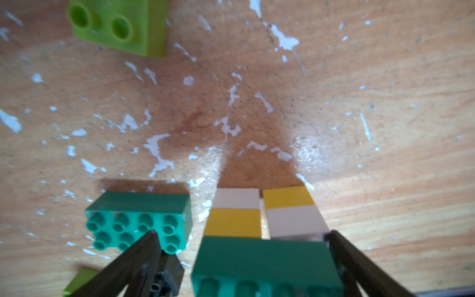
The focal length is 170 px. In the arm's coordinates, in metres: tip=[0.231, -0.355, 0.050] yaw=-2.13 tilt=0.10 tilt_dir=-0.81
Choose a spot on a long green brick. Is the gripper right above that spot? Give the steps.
Long green brick: pixel (241, 267)
Where the gripper would land: (239, 198)
Gap right in the image ≈ -0.001 m
Gap up in the image ≈ 0.010 m (as if seen from straight overhead; perspective puts the point's pixel below the landing spot)
Image right, in the arm's axes = (cos(yaw), sin(yaw)) = (cos(-2.13), sin(-2.13)) = (-0.531, -0.848)
Image up, in the arm's axes = (-sin(yaw), cos(yaw)) = (0.848, -0.531)
Move = gap right × image right + gap up × image up = -0.001 × (-0.531, -0.848) + 0.010 × (0.848, -0.531) = (0.009, -0.004) m
Target = tip + move = (0.231, -0.355) + (0.009, -0.004) = (0.240, -0.359) m
Distance to move = √(0.009² + (-0.004)²) = 0.010 m
Lined up (within 0.02 m)? 0.010 < 0.02, so yes
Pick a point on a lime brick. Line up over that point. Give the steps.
Lime brick: pixel (124, 25)
Where the gripper would land: (239, 198)
Gap right in the image ≈ -0.050 m
Gap up in the image ≈ 0.101 m
Image right, in the arm's axes = (cos(yaw), sin(yaw)) = (cos(-2.13), sin(-2.13)) = (-0.531, -0.848)
Image up, in the arm's axes = (-sin(yaw), cos(yaw)) = (0.848, -0.531)
Move = gap right × image right + gap up × image up = -0.050 × (-0.531, -0.848) + 0.101 × (0.848, -0.531) = (0.112, -0.011) m
Target = tip + move = (0.231, -0.355) + (0.112, -0.011) = (0.343, -0.366) m
Distance to move = √(0.112² + (-0.011)²) = 0.113 m
Lined up to begin with (within 0.02 m)? 0.113 ≥ 0.02, so no
